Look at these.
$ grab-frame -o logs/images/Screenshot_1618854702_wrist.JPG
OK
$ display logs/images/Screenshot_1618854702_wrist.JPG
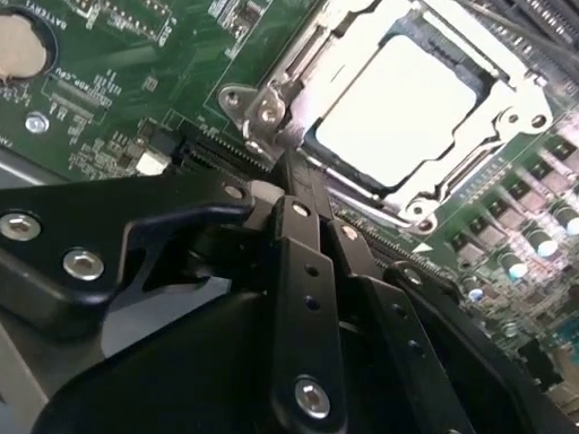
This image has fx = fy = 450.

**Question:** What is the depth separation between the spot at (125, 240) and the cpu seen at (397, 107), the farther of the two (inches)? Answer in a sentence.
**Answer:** The cpu seen at (397, 107) is farther by 2.8 inches.

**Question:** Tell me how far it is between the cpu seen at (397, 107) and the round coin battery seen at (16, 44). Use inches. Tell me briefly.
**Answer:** Best guess: 4.8 inches.

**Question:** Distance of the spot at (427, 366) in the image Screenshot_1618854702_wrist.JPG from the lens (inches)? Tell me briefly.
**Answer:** Close to 3.2 inches.

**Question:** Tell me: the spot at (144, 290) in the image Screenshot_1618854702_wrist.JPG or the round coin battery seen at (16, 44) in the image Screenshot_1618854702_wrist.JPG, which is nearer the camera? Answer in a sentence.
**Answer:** It looks like the spot at (144, 290) in the image Screenshot_1618854702_wrist.JPG is nearer.

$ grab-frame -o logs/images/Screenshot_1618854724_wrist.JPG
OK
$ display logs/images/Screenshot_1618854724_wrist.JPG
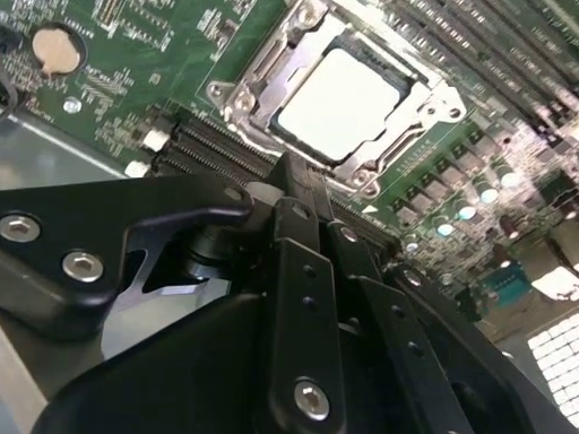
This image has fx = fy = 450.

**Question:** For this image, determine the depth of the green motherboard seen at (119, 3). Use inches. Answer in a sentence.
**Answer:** That's 6.9 inches.

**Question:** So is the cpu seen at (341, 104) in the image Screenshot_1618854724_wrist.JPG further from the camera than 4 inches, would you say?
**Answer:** Yes

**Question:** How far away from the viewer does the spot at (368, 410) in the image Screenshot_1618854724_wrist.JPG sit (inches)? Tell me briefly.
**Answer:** Approximately 2.9 inches.

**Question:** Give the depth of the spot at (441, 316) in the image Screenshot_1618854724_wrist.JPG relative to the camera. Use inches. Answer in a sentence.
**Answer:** It's 4.2 inches away.

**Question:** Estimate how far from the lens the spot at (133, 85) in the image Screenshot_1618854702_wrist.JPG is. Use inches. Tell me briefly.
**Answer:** About 5.8 inches from the camera.

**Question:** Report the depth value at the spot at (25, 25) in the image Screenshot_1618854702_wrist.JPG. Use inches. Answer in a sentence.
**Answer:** I'd say 5.0 inches.

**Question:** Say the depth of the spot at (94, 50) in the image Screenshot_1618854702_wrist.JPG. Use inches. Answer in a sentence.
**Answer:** Its depth is about 5.5 inches.

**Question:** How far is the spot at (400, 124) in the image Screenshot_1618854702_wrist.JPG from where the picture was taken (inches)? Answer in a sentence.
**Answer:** It's about 6.0 inches away.

